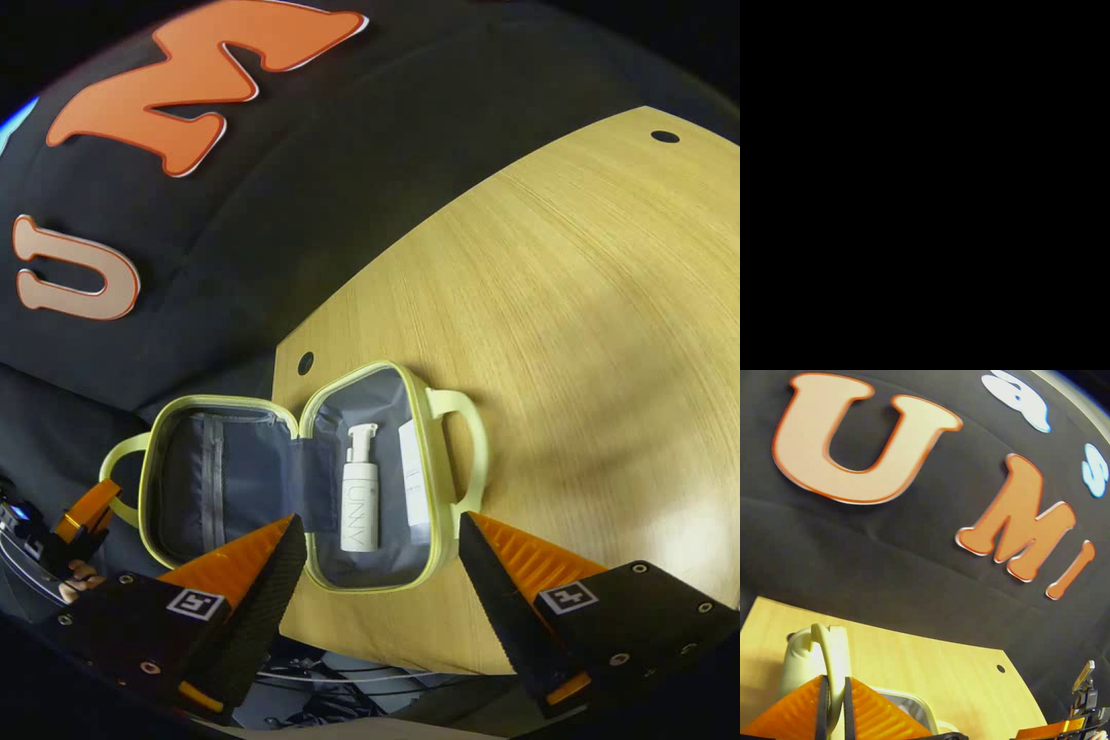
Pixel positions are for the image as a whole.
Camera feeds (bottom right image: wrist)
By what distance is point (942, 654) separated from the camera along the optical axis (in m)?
0.806

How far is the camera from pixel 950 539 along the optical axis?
577 mm

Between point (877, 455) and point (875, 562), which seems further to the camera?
point (875, 562)

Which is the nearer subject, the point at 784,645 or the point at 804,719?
the point at 804,719

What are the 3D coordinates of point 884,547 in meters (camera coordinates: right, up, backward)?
(-0.096, 0.020, -0.547)

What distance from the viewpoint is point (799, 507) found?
436 millimetres

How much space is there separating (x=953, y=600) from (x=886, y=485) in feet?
1.455

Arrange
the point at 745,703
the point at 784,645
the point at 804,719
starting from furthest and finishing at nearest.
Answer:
the point at 784,645
the point at 745,703
the point at 804,719

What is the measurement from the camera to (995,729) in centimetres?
54.2

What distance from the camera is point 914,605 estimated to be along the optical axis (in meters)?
0.689

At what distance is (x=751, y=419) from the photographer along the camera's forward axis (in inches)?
10.97

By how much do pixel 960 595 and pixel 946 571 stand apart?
12.1 cm

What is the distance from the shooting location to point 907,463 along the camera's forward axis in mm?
438

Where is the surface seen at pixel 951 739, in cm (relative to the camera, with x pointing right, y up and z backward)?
(2.1, -7.8, -6.3)

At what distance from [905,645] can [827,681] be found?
0.683 metres

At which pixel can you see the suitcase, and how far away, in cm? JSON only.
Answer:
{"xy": [809, 660], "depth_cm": 17.7}

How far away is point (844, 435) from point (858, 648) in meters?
0.636

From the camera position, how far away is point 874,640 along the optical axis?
0.683 meters
